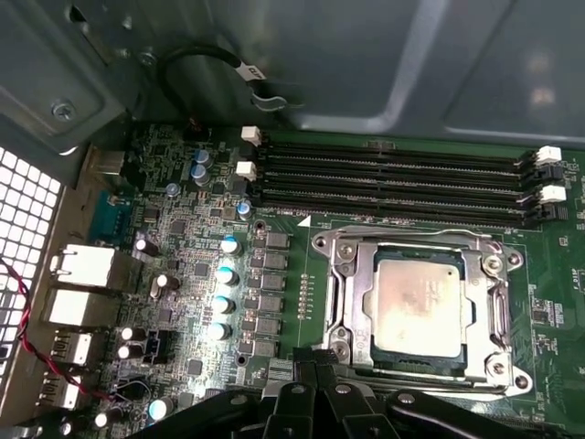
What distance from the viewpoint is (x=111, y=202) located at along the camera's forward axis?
0.189m

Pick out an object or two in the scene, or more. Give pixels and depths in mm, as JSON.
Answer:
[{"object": "cpu cover", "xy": [347, 265], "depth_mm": 175}]

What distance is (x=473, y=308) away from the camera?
6.46 inches

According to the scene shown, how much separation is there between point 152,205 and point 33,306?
7.2cm

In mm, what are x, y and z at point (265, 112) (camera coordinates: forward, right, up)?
(192, -14, 60)

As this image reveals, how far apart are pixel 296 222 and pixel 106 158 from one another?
9.8 centimetres

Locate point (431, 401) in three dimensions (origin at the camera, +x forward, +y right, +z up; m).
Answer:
(0.102, 0.040, -0.051)

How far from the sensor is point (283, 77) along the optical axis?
0.555ft

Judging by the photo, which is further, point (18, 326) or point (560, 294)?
point (560, 294)

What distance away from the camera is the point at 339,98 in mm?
180

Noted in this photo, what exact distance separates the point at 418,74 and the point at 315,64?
1.75 inches

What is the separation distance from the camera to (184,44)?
0.151 m

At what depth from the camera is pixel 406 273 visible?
0.554 feet

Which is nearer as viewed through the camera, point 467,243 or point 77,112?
point 77,112

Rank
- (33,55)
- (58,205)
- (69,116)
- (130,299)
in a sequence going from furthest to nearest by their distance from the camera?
(130,299) → (58,205) → (69,116) → (33,55)

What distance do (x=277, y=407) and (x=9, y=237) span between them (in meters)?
0.118

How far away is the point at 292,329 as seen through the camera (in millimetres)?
172

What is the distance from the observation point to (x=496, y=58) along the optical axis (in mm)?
140
